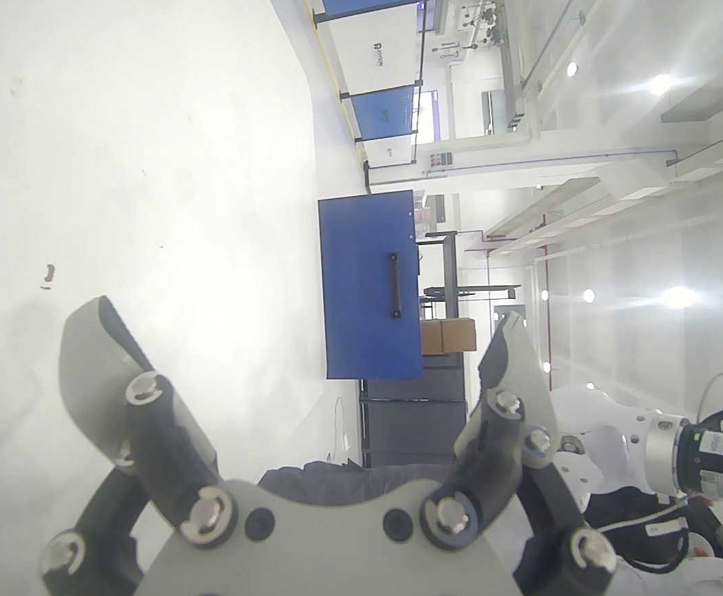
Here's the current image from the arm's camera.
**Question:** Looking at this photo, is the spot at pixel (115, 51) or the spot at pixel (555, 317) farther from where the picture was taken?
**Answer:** spot at pixel (555, 317)

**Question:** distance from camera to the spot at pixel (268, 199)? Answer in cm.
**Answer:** 39.3

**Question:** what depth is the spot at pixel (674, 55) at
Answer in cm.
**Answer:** 390.2

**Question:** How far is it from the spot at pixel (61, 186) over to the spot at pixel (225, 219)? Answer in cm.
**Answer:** 15.3

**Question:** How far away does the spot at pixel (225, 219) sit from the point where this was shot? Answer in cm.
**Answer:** 28.9

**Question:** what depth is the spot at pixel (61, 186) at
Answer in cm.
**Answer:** 13.8

